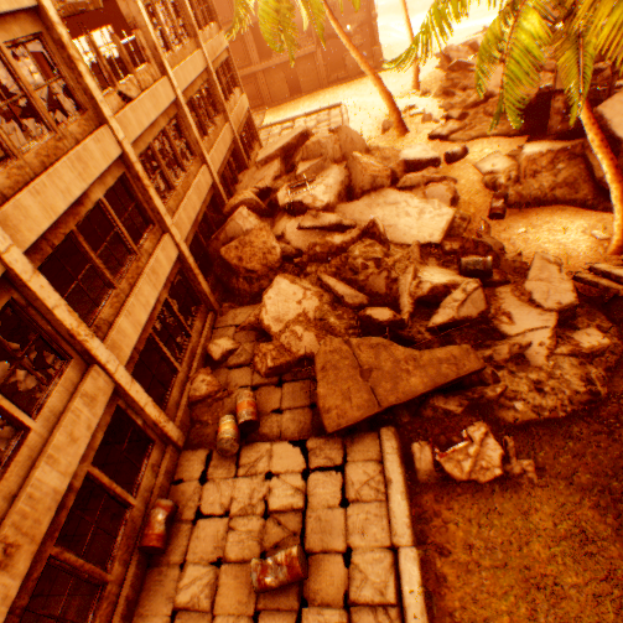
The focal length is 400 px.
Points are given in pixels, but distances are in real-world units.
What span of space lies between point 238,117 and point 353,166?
863 cm

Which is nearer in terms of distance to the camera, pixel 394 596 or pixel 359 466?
pixel 394 596

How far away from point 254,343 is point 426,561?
7097 mm

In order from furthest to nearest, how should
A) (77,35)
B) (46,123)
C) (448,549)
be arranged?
(77,35)
(46,123)
(448,549)

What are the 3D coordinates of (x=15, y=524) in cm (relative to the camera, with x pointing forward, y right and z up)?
(544, -428, -308)

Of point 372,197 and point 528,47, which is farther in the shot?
point 372,197

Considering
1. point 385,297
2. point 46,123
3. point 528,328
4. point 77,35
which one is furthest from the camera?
point 77,35

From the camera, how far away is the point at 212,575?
737 cm

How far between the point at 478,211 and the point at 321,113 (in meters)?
16.9

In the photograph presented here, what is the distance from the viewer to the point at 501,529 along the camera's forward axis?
703cm

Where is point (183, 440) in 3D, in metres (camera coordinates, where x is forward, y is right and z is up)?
(9.94, -3.29, -3.31)

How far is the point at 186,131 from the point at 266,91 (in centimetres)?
2383

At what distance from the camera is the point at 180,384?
1063cm

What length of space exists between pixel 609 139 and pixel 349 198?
835 centimetres

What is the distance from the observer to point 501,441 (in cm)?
775

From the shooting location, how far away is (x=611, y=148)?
13.1 meters

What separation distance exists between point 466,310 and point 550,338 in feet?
6.61

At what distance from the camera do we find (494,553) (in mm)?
6787

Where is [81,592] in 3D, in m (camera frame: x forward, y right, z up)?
(7.41, -4.53, -5.52)

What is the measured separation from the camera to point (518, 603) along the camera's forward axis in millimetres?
6171

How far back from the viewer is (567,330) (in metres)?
10.0

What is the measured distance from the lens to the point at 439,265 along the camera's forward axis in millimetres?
12995

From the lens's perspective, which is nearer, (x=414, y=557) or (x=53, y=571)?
(x=414, y=557)
